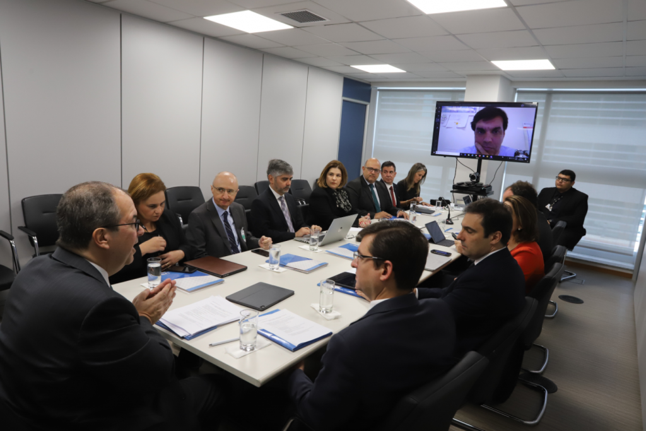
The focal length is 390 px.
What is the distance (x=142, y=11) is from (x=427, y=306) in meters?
4.13

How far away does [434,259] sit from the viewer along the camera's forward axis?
311cm

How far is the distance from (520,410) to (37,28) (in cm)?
494

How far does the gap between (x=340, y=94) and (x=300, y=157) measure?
5.11 ft

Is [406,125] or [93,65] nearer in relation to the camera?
[93,65]

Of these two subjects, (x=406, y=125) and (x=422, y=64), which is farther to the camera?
(x=406, y=125)

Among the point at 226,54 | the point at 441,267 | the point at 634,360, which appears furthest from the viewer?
the point at 226,54

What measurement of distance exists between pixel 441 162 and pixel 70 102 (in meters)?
6.10

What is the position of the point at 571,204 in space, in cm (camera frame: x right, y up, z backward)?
(348, 16, -550)

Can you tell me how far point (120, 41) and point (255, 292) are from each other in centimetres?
339

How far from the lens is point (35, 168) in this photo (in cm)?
362

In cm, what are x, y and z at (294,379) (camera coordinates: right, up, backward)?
(-11, -64, -154)

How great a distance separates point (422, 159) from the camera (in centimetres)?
783

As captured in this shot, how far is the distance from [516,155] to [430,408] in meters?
5.47

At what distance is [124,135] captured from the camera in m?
4.24

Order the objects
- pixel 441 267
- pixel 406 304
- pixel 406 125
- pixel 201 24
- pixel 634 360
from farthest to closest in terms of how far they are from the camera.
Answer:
pixel 406 125
pixel 201 24
pixel 634 360
pixel 441 267
pixel 406 304

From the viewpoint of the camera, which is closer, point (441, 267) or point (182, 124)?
point (441, 267)

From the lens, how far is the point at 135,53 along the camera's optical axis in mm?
4203

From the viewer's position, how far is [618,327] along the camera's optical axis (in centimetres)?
412

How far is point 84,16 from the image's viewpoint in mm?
3742

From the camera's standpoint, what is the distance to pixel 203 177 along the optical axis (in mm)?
5141

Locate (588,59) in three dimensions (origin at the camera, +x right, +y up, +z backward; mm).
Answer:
(3156, 1857, -4660)

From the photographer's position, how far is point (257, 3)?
3.48 m
